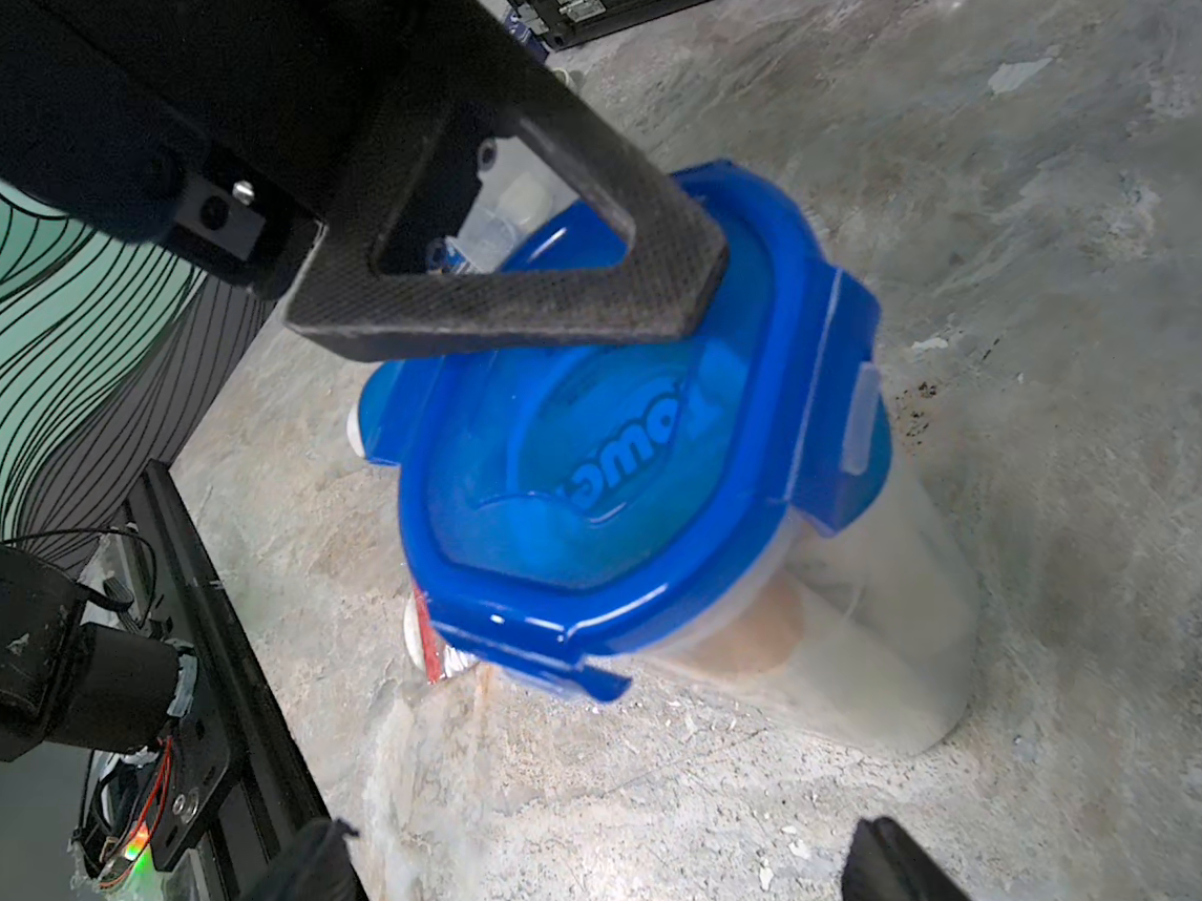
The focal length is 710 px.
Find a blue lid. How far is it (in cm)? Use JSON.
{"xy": [609, 477], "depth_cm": 11.0}
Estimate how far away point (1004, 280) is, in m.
0.246
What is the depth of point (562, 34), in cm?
49.5
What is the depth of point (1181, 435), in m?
0.196
